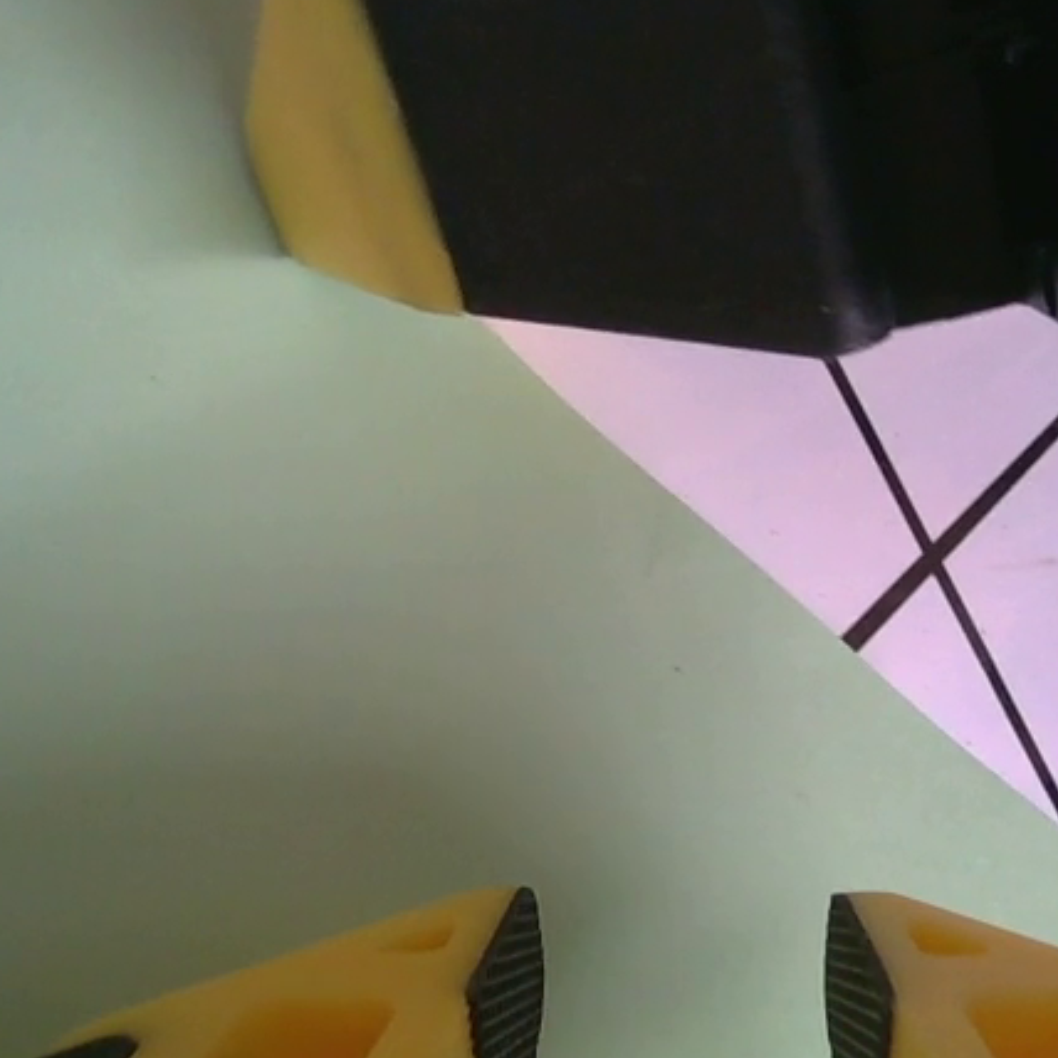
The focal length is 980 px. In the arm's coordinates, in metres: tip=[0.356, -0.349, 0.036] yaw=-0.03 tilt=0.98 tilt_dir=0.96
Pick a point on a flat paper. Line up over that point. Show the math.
Flat paper: pixel (253, 648)
Spot straight below the gripper: (540, 927)
Offset right in the image ≈ -0.036 m
Offset up in the image ≈ 0.028 m
Image right, in the arm's axes = (cos(yaw), sin(yaw)) = (cos(-0.03), sin(-0.03)) = (1.000, -0.030)
Image up, in the arm's axes = (-sin(yaw), cos(yaw)) = (0.030, 1.000)
Move = offset right × image right + offset up × image up = -0.036 × (1.000, -0.030) + 0.028 × (0.030, 1.000) = (-0.035, 0.029) m
Target = tip + move = (0.356, -0.349) + (-0.035, 0.029) = (0.321, -0.320) m
Distance to move = √((-0.035)² + 0.029²) = 0.045 m
Lined up before the move (within 0.02 m)? 0.045 ≥ 0.02, so no
